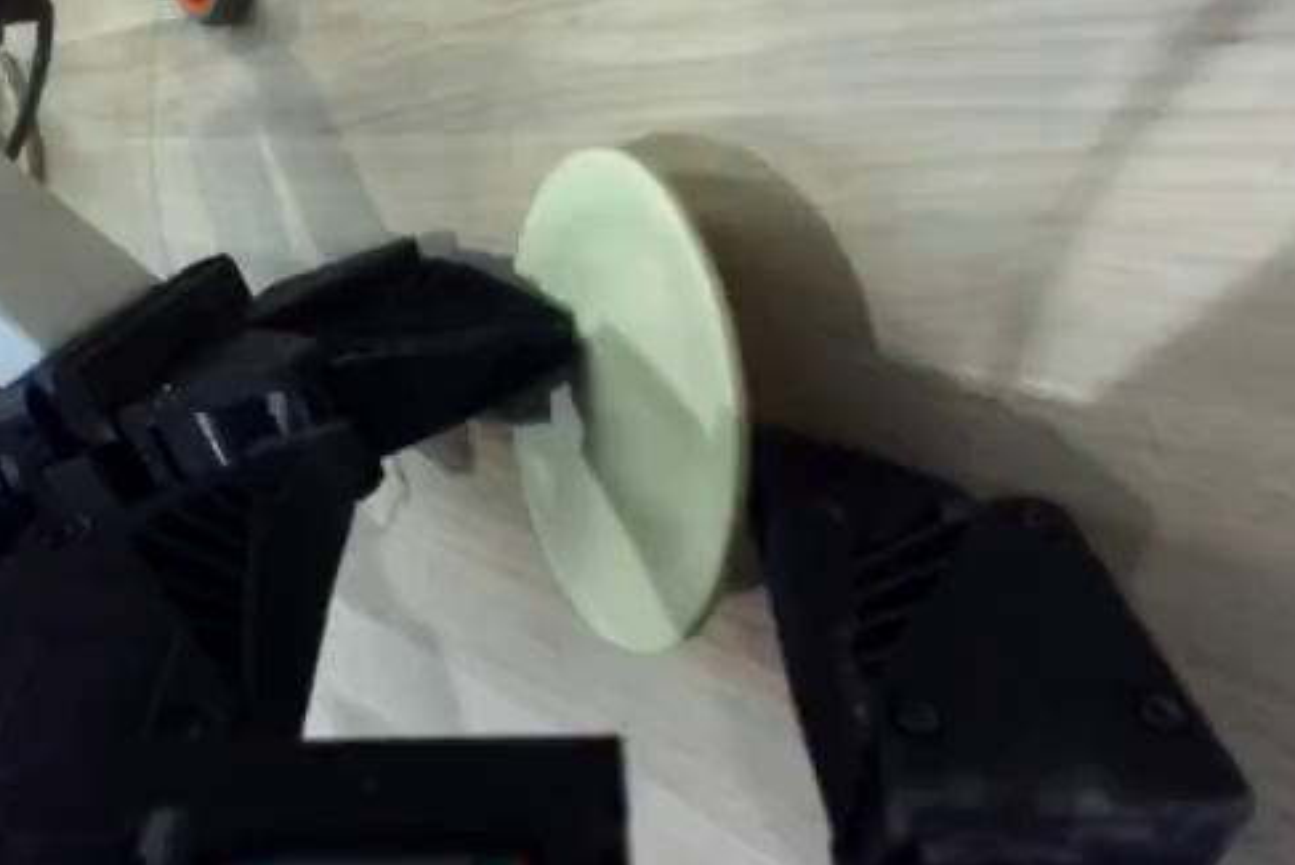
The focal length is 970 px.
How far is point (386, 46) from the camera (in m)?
0.30
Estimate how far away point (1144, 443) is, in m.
0.17
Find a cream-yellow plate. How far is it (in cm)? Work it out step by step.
Pixel: (631, 459)
Opposite edges: (627, 647), (634, 158)
Apparent size = sqrt((634 - 627)**2 + (647 - 158)**2) = 489 px
Actual size ~ 11.3 cm
Distance = focal length * actual size / apparent size = 970 * 11.3 / 489 = 22.4 cm
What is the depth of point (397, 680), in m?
0.38
